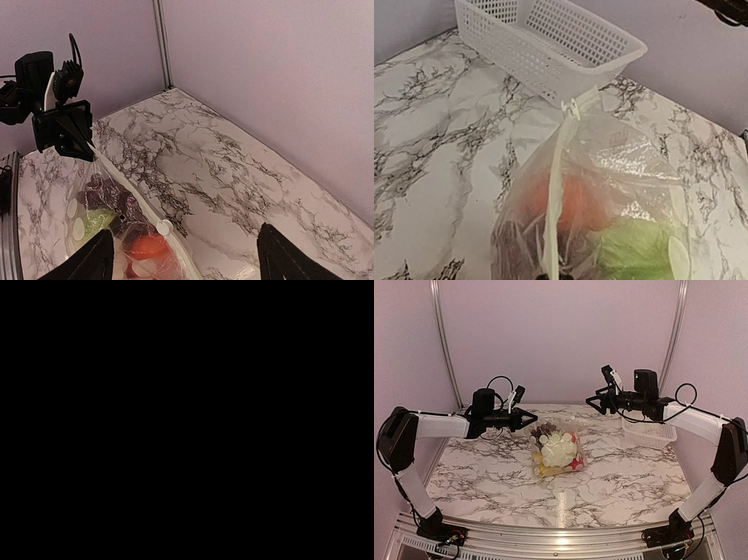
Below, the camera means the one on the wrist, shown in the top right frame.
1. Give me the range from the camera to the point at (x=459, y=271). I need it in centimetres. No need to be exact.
approximately 29 centimetres
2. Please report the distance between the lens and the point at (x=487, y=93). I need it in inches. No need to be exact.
approximately 20 inches
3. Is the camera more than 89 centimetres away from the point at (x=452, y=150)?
no
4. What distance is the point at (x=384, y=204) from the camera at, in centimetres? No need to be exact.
approximately 31 centimetres
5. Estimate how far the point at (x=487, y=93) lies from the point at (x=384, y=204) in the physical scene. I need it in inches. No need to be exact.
approximately 10 inches
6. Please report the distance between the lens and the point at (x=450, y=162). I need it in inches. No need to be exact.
approximately 15 inches
